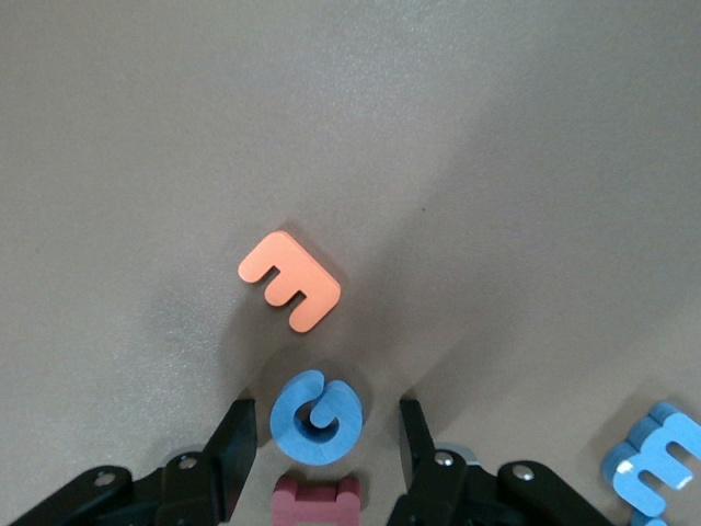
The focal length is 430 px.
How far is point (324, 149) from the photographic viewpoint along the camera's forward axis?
0.139 m

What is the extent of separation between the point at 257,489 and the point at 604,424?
5.11 inches

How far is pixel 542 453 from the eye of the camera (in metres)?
0.154

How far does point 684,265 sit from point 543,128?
0.067 metres

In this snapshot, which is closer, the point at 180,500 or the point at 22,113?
the point at 180,500

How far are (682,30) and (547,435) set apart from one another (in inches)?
5.52

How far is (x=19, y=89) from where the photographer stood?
138mm

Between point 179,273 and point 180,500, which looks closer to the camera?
point 180,500

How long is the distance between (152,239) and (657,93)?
17.2 centimetres

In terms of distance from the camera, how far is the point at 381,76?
5.29 inches

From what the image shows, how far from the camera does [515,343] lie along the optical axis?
14.8 centimetres

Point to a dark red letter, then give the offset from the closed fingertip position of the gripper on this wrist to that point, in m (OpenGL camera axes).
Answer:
(317, 501), offset (-0.002, -0.025, 0.014)

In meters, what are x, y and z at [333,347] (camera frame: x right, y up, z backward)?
(-0.007, -0.029, -0.149)

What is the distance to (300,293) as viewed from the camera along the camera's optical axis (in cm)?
14.5

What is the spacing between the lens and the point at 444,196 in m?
0.140

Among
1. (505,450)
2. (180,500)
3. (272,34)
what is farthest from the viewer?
(505,450)

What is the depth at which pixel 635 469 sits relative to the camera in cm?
14.7

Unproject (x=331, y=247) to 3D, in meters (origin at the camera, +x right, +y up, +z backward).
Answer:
(-0.007, 0.006, -0.144)
